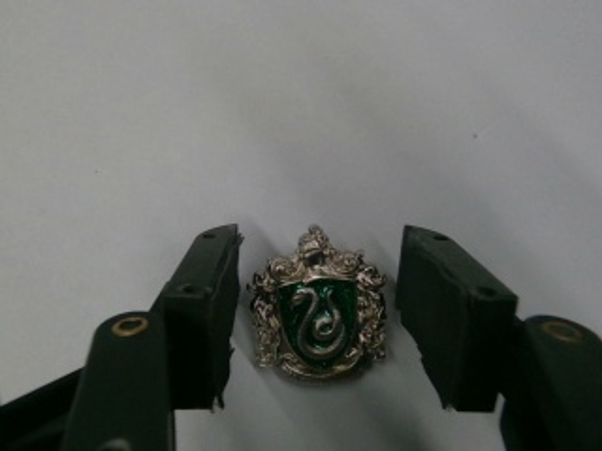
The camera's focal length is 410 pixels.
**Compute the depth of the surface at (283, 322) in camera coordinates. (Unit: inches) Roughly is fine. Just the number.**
4

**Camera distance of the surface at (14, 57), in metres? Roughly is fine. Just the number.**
0.13

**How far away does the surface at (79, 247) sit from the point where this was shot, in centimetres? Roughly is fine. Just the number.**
11

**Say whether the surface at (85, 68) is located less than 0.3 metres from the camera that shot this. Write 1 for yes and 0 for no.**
1

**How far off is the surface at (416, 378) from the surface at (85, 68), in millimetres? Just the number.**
135

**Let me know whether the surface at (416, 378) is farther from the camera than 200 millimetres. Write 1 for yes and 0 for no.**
0

